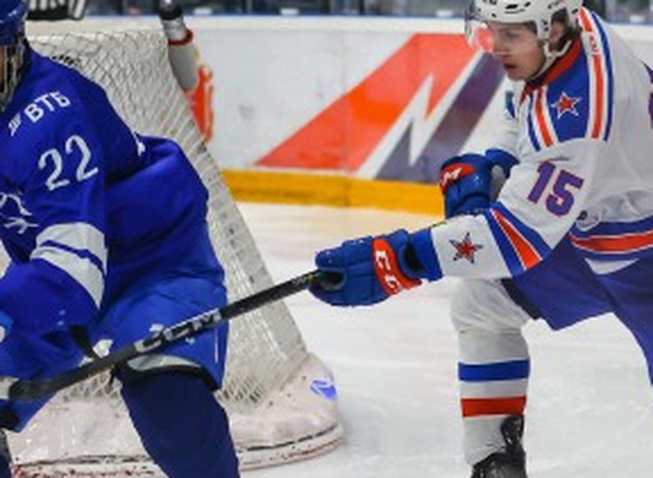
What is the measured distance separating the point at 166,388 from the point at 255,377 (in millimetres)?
2474

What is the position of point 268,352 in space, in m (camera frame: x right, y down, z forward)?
(-0.11, 0.21, 8.64)

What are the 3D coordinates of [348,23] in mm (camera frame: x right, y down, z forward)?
(72, -721, 15667)

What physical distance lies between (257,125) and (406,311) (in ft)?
14.8

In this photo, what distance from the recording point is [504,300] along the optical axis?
7.08 metres

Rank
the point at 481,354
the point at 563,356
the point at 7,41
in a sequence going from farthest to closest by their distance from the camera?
the point at 563,356 > the point at 481,354 > the point at 7,41

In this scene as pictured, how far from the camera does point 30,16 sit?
49.2 ft

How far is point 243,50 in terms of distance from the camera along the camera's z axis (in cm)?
1607

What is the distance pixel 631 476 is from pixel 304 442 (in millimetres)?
643

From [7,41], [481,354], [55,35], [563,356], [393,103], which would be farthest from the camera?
[393,103]

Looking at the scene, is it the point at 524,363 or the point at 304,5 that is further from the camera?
the point at 304,5

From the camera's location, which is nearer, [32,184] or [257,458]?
[32,184]

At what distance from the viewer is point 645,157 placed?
648 cm

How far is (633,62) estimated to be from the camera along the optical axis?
6.51 m

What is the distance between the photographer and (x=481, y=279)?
23.0ft

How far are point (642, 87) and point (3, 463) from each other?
1.02 meters

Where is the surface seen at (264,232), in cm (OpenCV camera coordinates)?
(-19, -2, 1447)

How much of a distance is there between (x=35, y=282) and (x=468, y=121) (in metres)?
9.08

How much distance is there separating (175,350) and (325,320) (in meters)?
5.38

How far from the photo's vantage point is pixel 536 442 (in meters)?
8.63

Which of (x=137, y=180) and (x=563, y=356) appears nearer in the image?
(x=137, y=180)

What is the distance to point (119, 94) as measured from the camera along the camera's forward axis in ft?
27.7

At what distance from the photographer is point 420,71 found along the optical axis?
1519 cm
